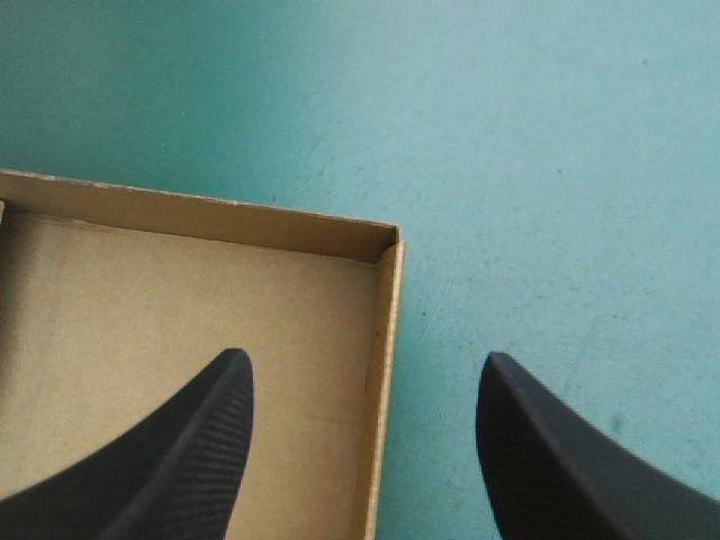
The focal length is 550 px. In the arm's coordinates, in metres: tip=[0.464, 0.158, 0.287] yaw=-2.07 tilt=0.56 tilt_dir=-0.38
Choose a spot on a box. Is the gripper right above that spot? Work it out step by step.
Box: pixel (168, 293)
Spot straight below the gripper: (382, 368)
Error right in the image: about -0.124 m
Error up in the image: about 0.039 m
Image right, in the arm's axes = (cos(yaw), sin(yaw)) = (cos(-2.07), sin(-2.07)) = (-0.479, -0.878)
Image up, in the arm's axes = (-sin(yaw), cos(yaw)) = (0.878, -0.479)
Move = error right * image right + error up * image up = -0.124 * (-0.479, -0.878) + 0.039 * (0.878, -0.479) = (0.094, 0.090) m
Target = tip + move = (0.464, 0.158) + (0.094, 0.090) = (0.558, 0.248) m
Length of the move = sqrt(0.094^2 + 0.090^2) = 0.130 m
Lined up (within 0.02 m)? 0.130 >= 0.02, so no
